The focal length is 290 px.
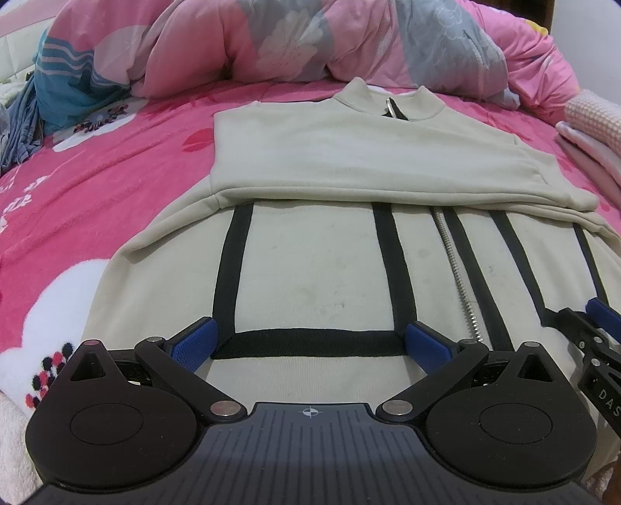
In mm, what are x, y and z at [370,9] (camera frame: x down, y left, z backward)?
(-423, -101, -357)

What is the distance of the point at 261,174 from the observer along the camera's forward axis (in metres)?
0.22

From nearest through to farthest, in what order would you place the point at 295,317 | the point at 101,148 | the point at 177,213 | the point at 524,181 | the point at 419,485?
the point at 419,485 < the point at 295,317 < the point at 177,213 < the point at 524,181 < the point at 101,148

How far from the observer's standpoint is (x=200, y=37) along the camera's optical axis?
0.33m

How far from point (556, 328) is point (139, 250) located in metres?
0.29

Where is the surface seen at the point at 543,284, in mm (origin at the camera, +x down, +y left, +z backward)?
(20, -168, -160)

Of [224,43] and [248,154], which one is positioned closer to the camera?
[248,154]

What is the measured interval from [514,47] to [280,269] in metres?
0.77

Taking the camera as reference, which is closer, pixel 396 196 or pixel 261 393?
pixel 261 393

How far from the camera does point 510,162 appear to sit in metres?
0.26

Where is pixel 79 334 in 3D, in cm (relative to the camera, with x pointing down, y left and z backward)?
(4.9, 14.5, -13.5)

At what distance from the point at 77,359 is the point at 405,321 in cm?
14.8

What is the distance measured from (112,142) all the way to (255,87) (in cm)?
25.8

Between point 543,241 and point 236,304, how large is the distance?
0.24 meters

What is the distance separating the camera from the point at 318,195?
0.21 meters

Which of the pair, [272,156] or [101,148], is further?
[101,148]

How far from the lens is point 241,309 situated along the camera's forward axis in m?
0.15

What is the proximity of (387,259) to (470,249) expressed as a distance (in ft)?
0.21

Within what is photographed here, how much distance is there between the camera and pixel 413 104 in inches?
15.37

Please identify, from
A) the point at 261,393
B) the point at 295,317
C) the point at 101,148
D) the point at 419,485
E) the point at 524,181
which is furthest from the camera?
the point at 101,148

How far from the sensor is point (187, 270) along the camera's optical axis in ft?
0.56

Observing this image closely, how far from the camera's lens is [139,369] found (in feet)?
0.26

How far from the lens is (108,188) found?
0.24 m
